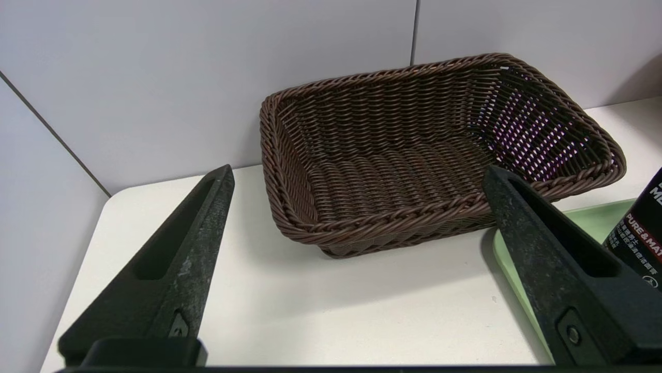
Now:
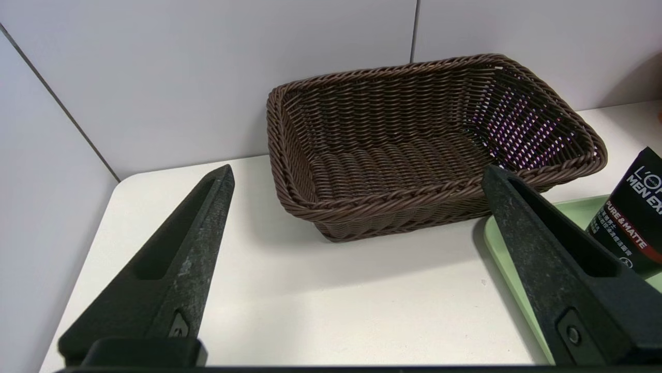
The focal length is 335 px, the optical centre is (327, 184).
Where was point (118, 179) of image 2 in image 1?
[108, 194]
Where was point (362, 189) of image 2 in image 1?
[363, 201]
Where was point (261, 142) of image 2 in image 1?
[255, 153]
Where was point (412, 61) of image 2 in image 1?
[413, 63]
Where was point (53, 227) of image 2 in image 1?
[37, 252]
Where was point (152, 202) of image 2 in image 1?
[143, 218]
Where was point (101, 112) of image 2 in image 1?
[86, 126]
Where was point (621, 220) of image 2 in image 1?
[645, 236]
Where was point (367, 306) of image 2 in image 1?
[372, 328]
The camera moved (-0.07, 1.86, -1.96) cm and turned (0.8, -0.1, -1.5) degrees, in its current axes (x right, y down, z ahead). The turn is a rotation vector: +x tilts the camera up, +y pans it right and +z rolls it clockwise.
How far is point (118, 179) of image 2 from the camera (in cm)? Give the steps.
Same point in image 1: (108, 194)
Lens distortion: small
Without the rotation = (108, 194) rotated by (-0.8, 0.1, 1.5) degrees = (108, 193)
Disparity in y = 193 − 179 = 14 px
Pixels from centre = 193 − 184 = 9 px
Depth = (focal length × move down − pixels from centre × move ahead) / disparity = (335 × 1.86 − 9 × (-1.96)) / 14 = (623.1 − (-17.64)) / 14 = 640.74 / 14 = 45.8 cm
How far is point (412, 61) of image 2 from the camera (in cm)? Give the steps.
Same point in image 1: (413, 63)
Lens distortion: small
Without the rotation = (413, 63) rotated by (-0.8, 0.1, 1.5) degrees = (416, 70)
Disparity in y = 70 − 61 = 9 px, too small to triangulate
Estimated depth ≈ 39.8 cm
